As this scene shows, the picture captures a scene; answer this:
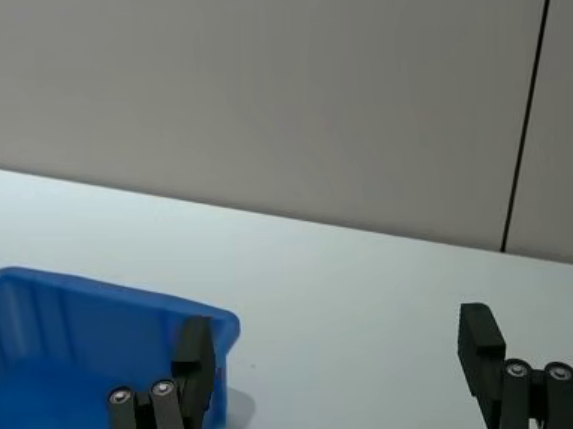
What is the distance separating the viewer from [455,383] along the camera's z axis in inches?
16.24

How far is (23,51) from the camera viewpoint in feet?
2.077

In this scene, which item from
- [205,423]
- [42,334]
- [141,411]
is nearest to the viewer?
[141,411]

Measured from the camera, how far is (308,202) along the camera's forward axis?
611mm

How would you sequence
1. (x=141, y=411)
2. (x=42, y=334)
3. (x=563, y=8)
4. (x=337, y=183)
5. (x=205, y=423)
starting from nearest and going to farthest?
(x=141, y=411)
(x=205, y=423)
(x=42, y=334)
(x=563, y=8)
(x=337, y=183)

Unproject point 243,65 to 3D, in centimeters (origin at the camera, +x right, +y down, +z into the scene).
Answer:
(-4.1, -14.5, 56.6)

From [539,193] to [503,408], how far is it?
1.426ft

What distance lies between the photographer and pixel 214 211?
62.5 cm

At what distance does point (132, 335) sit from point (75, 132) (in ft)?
1.141

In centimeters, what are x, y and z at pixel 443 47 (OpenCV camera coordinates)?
(13.6, -14.5, 49.6)

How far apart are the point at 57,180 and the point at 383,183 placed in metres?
0.379

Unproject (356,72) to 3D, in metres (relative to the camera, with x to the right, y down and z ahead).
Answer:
(0.065, -0.131, 0.533)

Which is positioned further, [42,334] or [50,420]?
[42,334]

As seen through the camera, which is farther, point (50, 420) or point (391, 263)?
point (391, 263)

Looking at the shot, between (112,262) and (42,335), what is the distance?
0.133 metres

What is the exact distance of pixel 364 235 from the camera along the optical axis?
0.582m

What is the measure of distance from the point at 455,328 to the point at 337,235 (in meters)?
0.161

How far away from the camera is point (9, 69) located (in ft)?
2.131

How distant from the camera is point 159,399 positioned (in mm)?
143

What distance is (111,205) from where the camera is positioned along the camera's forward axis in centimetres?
63.6

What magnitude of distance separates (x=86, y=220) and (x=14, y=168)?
0.565 feet

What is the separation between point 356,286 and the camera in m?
0.513

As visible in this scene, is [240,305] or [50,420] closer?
[50,420]
